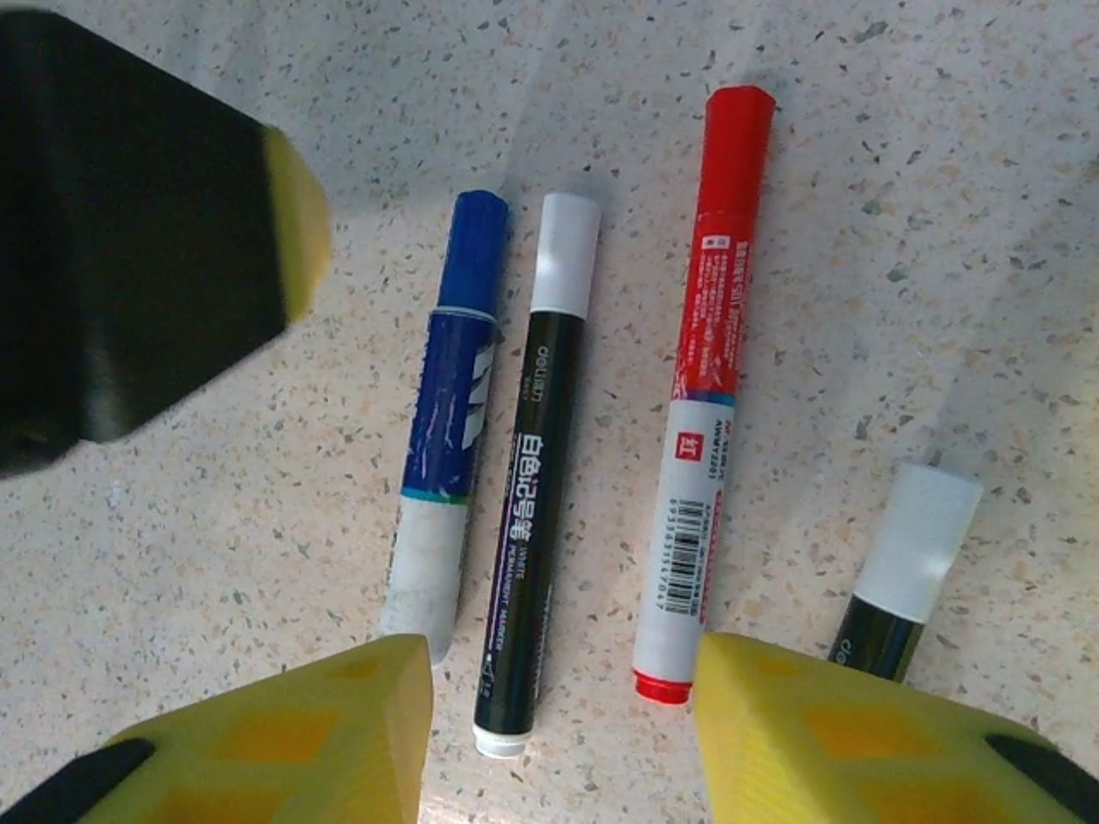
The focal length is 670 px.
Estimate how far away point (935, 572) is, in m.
0.133
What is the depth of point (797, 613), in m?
0.156
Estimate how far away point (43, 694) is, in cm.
25.3
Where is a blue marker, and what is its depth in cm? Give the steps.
Location: (440, 464)
Edges: (413, 420), (479, 430)
Apparent size = √((479 - 413)² + (430 - 420)²) = 67 px
Physical size ≈ 1.8 cm
Depth = focal length · physical size / apparent size = 670 · 1.8 / 67 = 18.0 cm
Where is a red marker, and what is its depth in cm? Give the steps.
Location: (739, 112)
Edges: (661, 702), (744, 87)
Apparent size = √((744 - 661)² + (702 - 87)²) = 621 px
Physical size ≈ 14.4 cm
Depth = focal length · physical size / apparent size = 670 · 14.4 / 621 = 15.5 cm
